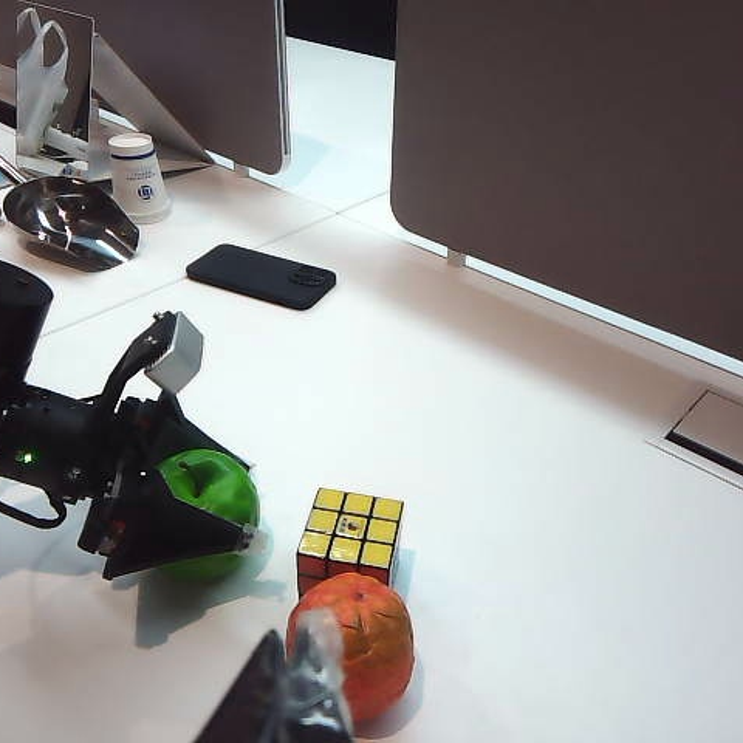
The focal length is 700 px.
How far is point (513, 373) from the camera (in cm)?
66.9
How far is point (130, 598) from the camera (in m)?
0.461
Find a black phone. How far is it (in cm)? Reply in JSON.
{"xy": [257, 274], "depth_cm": 79.5}
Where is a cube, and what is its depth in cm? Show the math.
Pixel: (350, 534)
Edges: (300, 539), (397, 552)
Size in the image = √((397 - 300)² + (552 - 539)²) = 98 px
Actual size ≈ 5.9 cm
Depth = focal length × actual size / size in the image = 700 × 5.9 / 98 = 42.1 cm
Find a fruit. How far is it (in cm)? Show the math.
Pixel: (370, 612)
Edges: (309, 591), (405, 686)
Size in the image = √((405 - 309)² + (686 - 591)²) = 135 px
Actual size ≈ 7.1 cm
Depth = focal length × actual size / size in the image = 700 × 7.1 / 135 = 36.8 cm
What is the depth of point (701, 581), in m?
0.480
